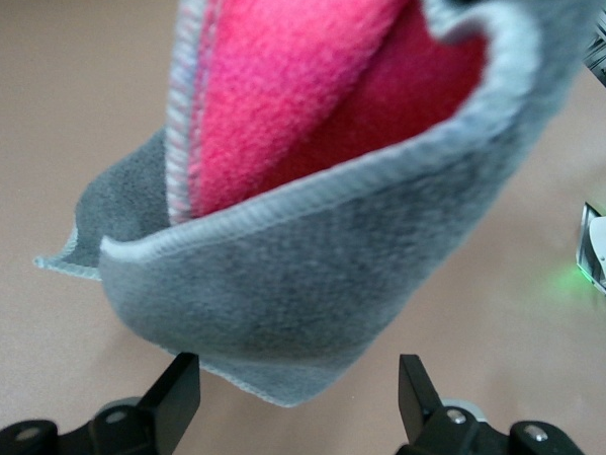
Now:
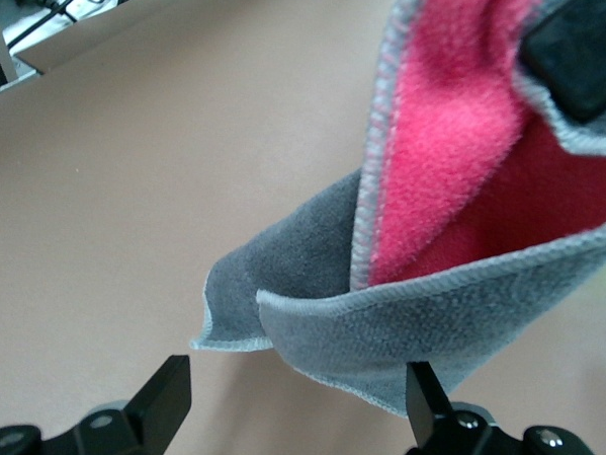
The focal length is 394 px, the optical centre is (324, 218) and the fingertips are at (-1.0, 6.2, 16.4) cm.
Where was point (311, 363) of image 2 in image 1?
[140, 329]
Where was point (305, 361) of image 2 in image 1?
[133, 325]
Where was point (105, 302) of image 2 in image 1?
out of view
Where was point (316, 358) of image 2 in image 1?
[140, 322]
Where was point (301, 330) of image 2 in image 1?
[120, 282]
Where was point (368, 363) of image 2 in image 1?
[198, 336]
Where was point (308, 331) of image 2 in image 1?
[124, 284]
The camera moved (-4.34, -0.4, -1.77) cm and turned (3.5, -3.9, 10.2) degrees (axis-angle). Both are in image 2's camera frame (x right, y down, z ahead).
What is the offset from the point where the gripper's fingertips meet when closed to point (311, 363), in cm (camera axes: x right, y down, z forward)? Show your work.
Same point in image 1: (140, 329)
Lens distortion: small
Corrected for the turn = (140, 329) rotated by (-3.5, 3.9, -10.2) degrees = (192, 381)
Parallax in x = 192 − 311 = -119 px
Pixels from centre = 192 − 324 = -132 px
Depth = (focal length × move right − pixels from centre × move ahead) ÷ parallax = (394 × (-4.34) − (-132) × (-1.77)) ÷ (-119) = (-1709.96 − 233.64) ÷ (-119) = -1943.6 ÷ (-119) = 16.3 cm
Right of the camera = (x − centre x) × depth ÷ focal length = (311 − 324) × 16.3 ÷ 394 = -0.5 cm
Down from the camera = (y − centre y) × depth ÷ focal length = (363 − 218) × 16.3 ÷ 394 = 6.0 cm
From the fingertips = (right, down, depth) − fingertips = (-0.5, 6.0, 16.3) − (-1.0, 6.2, 16.4) = (0.5, -0.2, -0.1) cm
Between the fingers? yes
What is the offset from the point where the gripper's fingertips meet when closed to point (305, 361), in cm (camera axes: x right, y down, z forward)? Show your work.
Same point in image 1: (133, 325)
Lens distortion: small
Corrected for the turn = (133, 325) rotated by (-3.5, 3.9, -10.2) degrees = (185, 378)
Parallax in x = 185 − 305 = -120 px
Pixels from centre = 185 − 324 = -139 px
Depth = (focal length × move right − pixels from centre × move ahead) ÷ parallax = (394 × (-4.34) − (-139) × (-1.77)) ÷ (-120) = (-1709.96 − 246.03) ÷ (-120) = -1955.99 ÷ (-120) = 16.3 cm
Right of the camera = (x − centre x) × depth ÷ focal length = (305 − 324) × 16.3 ÷ 394 = -0.8 cm
Down from the camera = (y − centre y) × depth ÷ focal length = (361 − 218) × 16.3 ÷ 394 = 5.9 cm
From the fingertips = (right, down, depth) − fingertips = (-0.8, 5.9, 16.3) − (-1.0, 6.2, 16.4) = (0.2, -0.3, -0.1) cm
Between the fingers? yes
